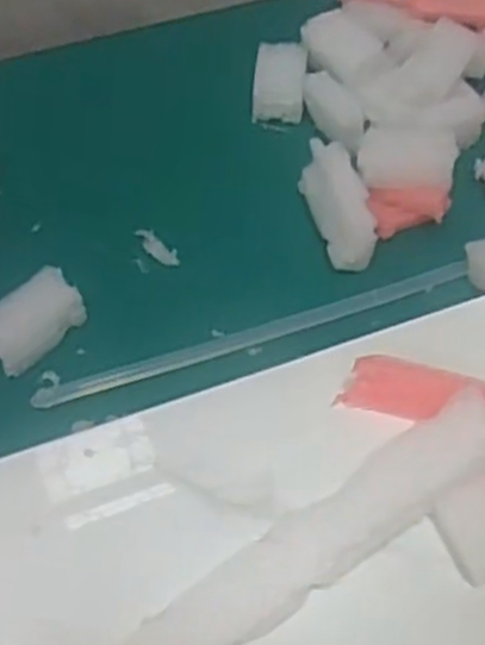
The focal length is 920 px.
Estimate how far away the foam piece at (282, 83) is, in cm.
52.7
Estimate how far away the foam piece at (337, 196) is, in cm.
46.1
